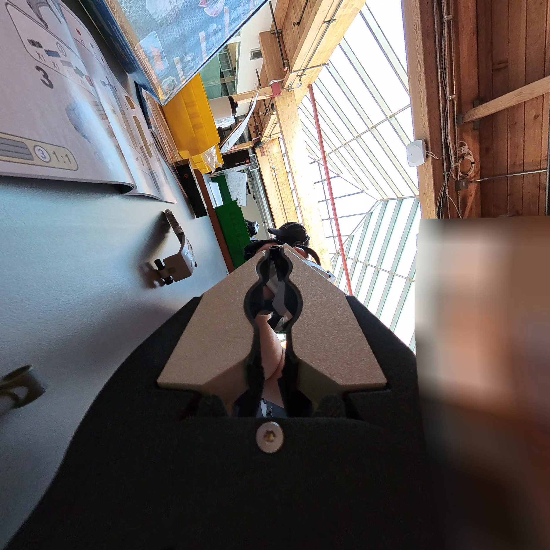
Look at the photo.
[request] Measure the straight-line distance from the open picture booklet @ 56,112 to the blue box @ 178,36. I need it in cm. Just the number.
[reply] 24.3
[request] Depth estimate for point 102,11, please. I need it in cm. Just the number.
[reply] 19.8
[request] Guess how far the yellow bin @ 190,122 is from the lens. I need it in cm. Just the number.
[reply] 53.3
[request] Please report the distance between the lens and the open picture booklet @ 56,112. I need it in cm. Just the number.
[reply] 10.3
